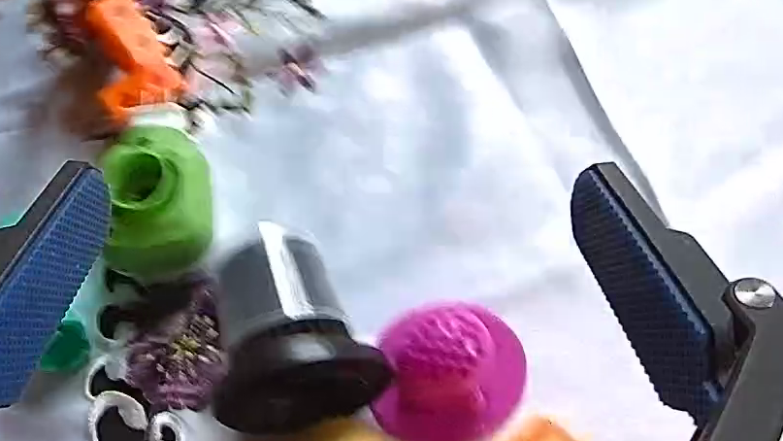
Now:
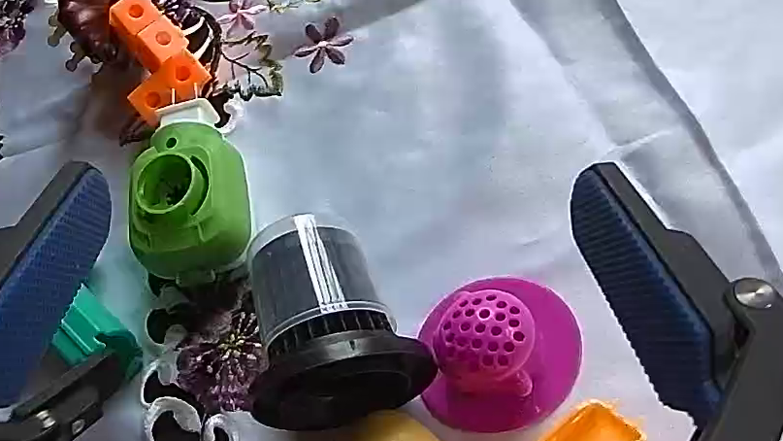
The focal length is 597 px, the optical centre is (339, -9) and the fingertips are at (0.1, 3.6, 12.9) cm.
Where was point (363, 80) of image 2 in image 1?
[332, 107]
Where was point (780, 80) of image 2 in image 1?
[725, 147]
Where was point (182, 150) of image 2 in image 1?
[156, 150]
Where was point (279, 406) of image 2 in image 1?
[241, 405]
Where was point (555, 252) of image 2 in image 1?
[507, 283]
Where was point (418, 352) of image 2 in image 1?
[381, 360]
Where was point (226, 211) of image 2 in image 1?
[192, 214]
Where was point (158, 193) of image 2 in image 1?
[127, 190]
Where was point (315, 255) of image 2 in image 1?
[281, 263]
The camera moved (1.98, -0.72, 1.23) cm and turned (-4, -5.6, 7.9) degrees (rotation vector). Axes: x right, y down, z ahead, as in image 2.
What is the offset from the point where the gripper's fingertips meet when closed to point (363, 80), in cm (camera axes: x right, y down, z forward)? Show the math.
In image 1: (332, 107)
Lens distortion: small
With the camera's turn undone = (332, 107) rotated by (4, 5.6, -7.9) degrees = (403, 61)
Shift in x = 403 - 363 = 40 px
Pixels from centre = 403 - 339 = 64 px
Depth = (focal length * move right - pixels from centre * move ahead) / shift = (597 * 1.98 - 64 * 1.23) / 40 = (1182.06 - 78.72) / 40 = 1103.34 / 40 = 27.6 cm
Right of the camera = (x - centre x) * depth / focal length = (363 - 339) * 27.6 / 597 = 1.1 cm
Down from the camera = (y - centre y) * depth / focal length = (80 - (-9)) * 27.6 / 597 = 4.1 cm
Offset = (right, down, depth) - fingertips = (1.1, 4.1, 27.6) - (0.1, 3.6, 12.9) = (1.0, 0.5, 14.7) cm
Would the fingertips close on that exact spot? no
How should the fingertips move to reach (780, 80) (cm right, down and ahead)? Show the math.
In image 1: (725, 147)
Lens distortion: too large to triangulate
Depth by eye ≈ 19.6 cm
Right of the camera ≈ 18.3 cm
Down from the camera ≈ 3.7 cm
Offset = (right, down, depth) - fingertips = (18.3, 3.7, 19.6) - (0.1, 3.6, 12.9) = (18.2, 0.1, 6.7) cm
Would the fingertips close on that exact spot? no
